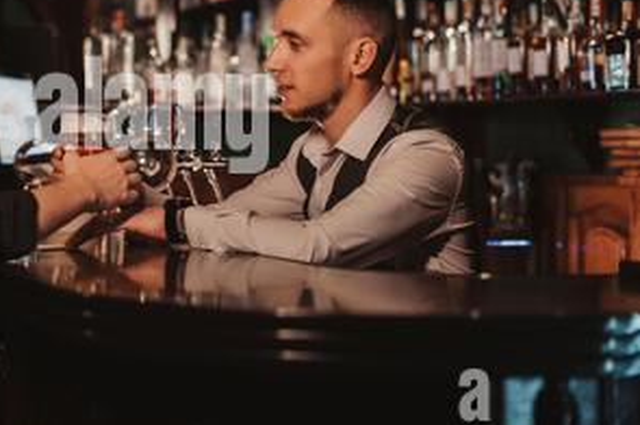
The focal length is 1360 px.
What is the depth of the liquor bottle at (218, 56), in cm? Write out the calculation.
Edges: (224, 14), (210, 109)
Actual span ≈ 39.3 cm
Span in pixels = √((224 − 210)² + (109 − 14)²) = 96 px
Depth = focal length × actual span ÷ span in pixels = 1360 × 39.3 ÷ 96 = 556.7 cm
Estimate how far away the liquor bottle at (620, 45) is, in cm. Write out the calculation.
Edges: (625, 0), (619, 91)
Actual span ≈ 26.4 cm
Span in pixels = √((625 − 619)² + (91 − 0)²) = 91 px
Depth = focal length × actual span ÷ span in pixels = 1360 × 26.4 ÷ 91 = 394.5 cm
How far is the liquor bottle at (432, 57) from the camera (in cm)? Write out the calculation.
Edges: (436, 3), (428, 100)
Actual span ≈ 34.8 cm
Span in pixels = √((436 − 428)² + (100 − 3)²) = 97 px
Depth = focal length × actual span ÷ span in pixels = 1360 × 34.8 ÷ 97 = 487.9 cm
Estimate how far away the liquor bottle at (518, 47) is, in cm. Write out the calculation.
Edges: (517, 10), (514, 95)
Actual span ≈ 27.2 cm
Span in pixels = √((517 − 514)² + (95 − 10)²) = 85 px
Depth = focal length × actual span ÷ span in pixels = 1360 × 27.2 ÷ 85 = 435.2 cm
